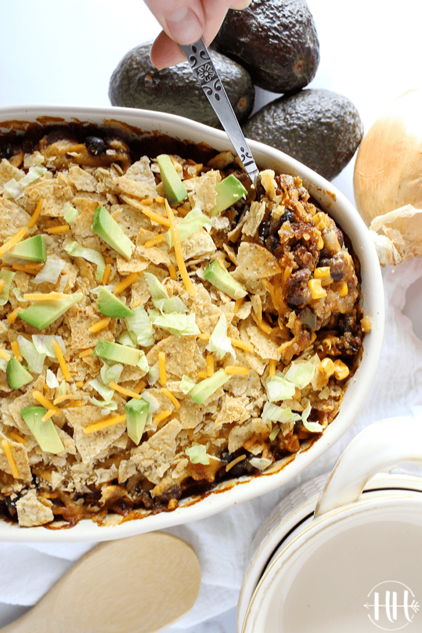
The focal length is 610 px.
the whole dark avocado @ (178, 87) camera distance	40.3cm.
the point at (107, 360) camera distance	35.4cm.
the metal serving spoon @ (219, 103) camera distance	36.2cm.
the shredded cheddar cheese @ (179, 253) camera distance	35.2cm.
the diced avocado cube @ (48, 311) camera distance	34.9cm.
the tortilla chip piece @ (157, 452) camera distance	36.0cm.
